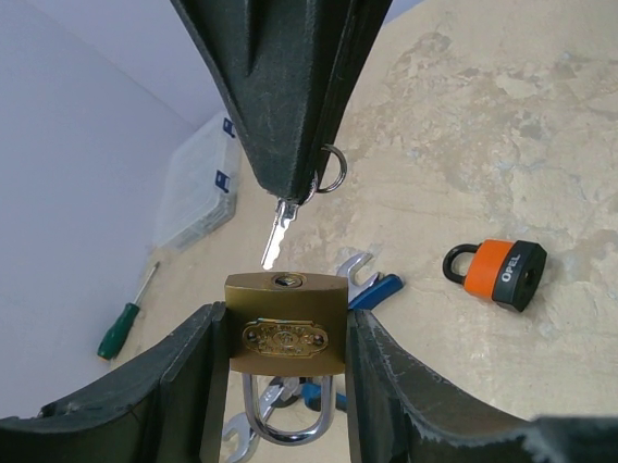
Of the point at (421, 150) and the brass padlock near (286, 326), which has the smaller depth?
the brass padlock near (286, 326)
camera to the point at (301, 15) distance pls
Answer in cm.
11.9 cm
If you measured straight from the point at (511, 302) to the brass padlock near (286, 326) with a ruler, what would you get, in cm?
21.2 cm
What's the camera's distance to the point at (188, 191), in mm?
678 mm
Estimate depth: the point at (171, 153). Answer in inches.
33.9 in
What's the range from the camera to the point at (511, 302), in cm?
29.5 cm
